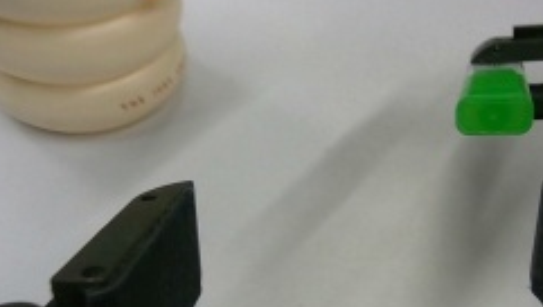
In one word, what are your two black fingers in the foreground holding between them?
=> Nothing
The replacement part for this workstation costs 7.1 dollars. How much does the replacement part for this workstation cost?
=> The replacement part costs 7.1 dollars.
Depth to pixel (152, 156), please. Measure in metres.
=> 0.259 meters.
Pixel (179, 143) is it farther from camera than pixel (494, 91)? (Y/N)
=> Y.
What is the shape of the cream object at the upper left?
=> Stacked, rounded rings
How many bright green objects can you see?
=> You can see one bright green object.
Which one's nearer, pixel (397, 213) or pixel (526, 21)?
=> Pixel (397, 213).
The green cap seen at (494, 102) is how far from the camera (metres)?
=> 0.163 meters.
